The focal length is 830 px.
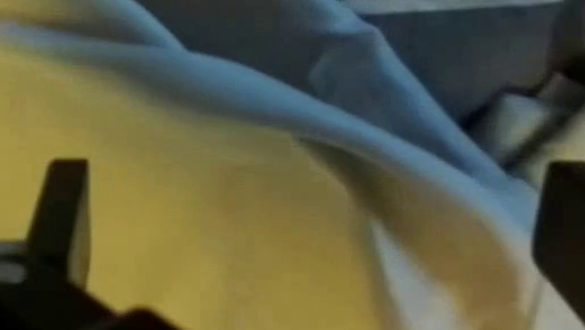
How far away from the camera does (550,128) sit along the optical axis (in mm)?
254

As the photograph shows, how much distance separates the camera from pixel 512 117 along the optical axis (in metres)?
0.255

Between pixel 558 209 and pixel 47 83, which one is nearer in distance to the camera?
pixel 558 209

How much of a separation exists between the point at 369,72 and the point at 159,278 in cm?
9.1

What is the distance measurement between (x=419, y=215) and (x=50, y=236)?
139mm

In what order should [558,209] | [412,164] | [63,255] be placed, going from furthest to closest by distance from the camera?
[412,164]
[558,209]
[63,255]

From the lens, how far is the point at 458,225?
0.790 feet

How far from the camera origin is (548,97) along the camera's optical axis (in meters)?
0.257

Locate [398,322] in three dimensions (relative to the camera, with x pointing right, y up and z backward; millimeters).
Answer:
(29, -45, -255)

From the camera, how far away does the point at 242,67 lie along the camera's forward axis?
0.238 m

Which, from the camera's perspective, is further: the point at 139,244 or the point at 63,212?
the point at 139,244

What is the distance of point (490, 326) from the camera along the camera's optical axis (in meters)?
0.255

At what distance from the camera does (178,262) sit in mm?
260

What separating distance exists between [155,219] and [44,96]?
51mm

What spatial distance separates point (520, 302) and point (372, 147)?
60mm

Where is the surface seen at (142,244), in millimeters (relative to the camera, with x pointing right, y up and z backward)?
(-47, -25, -258)

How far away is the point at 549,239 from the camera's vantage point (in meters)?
0.167

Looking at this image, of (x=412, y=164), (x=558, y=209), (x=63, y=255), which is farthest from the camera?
(x=412, y=164)

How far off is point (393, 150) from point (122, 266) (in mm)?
92

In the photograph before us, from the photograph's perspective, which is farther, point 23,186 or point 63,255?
point 23,186

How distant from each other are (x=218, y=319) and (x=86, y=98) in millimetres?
81

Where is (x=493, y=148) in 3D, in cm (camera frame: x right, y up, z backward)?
(5.7, 0.5, -25.7)

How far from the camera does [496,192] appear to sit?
24.6 cm
